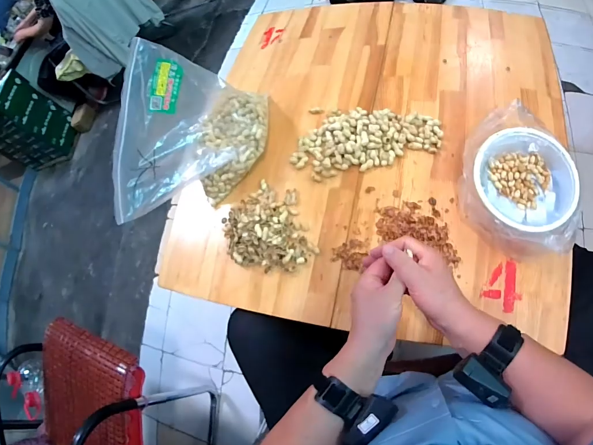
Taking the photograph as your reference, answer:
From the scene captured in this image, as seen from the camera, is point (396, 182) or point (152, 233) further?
point (152, 233)

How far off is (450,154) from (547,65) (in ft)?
1.203

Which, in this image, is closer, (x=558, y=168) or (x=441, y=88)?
(x=558, y=168)

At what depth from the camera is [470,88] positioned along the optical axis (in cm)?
62.5

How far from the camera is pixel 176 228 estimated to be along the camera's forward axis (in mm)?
765

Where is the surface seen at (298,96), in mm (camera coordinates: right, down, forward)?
(-4, -282, 761)

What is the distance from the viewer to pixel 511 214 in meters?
0.470

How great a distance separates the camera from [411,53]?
2.293ft

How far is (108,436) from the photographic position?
31.63 inches

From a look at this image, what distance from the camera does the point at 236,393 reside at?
3.919ft

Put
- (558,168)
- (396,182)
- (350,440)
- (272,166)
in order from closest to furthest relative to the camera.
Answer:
1. (350,440)
2. (558,168)
3. (396,182)
4. (272,166)

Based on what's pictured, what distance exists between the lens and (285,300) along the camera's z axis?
2.001ft

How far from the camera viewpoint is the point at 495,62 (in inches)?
24.85

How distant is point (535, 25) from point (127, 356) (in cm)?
141.5

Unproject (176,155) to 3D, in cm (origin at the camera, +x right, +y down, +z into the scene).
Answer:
(-23.9, -13.0, 66.1)

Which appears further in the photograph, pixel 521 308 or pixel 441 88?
pixel 441 88

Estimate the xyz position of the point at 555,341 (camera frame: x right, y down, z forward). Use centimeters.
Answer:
(40.4, 18.9, 42.6)

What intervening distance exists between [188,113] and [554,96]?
72.6cm

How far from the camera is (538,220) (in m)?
0.458

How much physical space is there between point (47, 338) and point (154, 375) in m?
0.508

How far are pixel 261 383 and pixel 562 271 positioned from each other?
0.557m

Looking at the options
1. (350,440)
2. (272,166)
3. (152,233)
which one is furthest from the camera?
(152,233)

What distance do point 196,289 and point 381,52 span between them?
65.1cm
